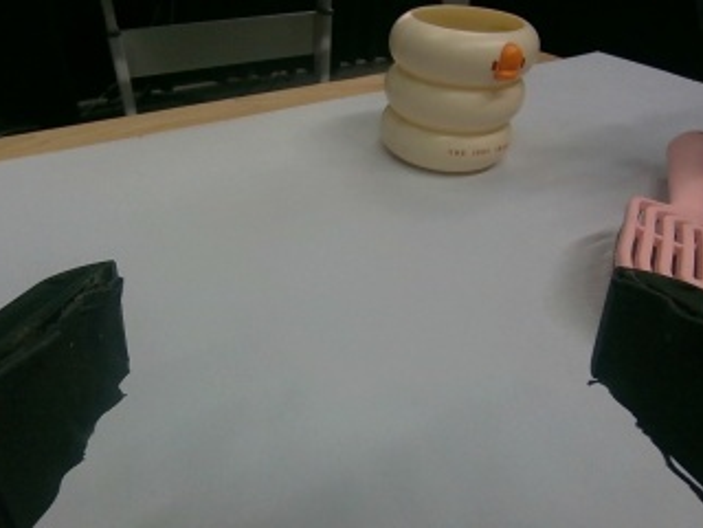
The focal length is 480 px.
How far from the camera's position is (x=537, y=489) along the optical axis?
18.3 centimetres

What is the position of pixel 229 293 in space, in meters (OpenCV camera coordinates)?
(-0.065, 0.016, 0.250)

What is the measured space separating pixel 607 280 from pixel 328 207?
0.564ft

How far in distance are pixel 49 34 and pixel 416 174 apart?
146.8cm

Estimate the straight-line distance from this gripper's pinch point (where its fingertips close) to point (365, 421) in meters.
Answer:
0.103

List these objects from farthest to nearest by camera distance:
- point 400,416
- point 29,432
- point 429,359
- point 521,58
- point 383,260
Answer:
point 521,58 → point 383,260 → point 429,359 → point 400,416 → point 29,432

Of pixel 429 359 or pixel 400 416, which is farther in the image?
pixel 429 359

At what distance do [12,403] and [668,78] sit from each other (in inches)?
27.68

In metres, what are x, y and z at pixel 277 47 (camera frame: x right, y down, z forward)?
(-0.274, -0.800, 1.744)

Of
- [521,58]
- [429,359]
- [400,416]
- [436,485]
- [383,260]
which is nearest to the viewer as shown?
[436,485]

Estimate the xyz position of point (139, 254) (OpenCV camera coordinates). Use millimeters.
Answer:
(-124, -6, 269)

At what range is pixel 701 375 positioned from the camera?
0.070 metres

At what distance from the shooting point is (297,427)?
19.3 centimetres

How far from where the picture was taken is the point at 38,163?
0.340 meters

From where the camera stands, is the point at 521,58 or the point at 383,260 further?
the point at 521,58

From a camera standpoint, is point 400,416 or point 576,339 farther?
point 576,339

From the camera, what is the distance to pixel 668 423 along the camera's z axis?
76 millimetres

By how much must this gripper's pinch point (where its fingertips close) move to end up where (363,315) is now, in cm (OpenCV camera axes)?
(0.5, 1.9, 13.2)

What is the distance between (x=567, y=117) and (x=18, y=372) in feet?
1.664

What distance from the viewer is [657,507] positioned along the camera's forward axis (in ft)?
0.600

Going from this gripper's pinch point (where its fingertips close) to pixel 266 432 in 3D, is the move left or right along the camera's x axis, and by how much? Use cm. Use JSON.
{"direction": "left", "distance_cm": 3.5}

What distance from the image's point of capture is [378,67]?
2415mm

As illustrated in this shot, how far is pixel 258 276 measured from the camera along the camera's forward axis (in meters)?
0.263

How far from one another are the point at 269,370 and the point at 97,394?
0.464 feet

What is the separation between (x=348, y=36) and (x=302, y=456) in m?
2.388

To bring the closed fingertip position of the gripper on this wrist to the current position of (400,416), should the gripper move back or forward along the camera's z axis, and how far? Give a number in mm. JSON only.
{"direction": "forward", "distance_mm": 88}

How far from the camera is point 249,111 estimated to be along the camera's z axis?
48.5 cm
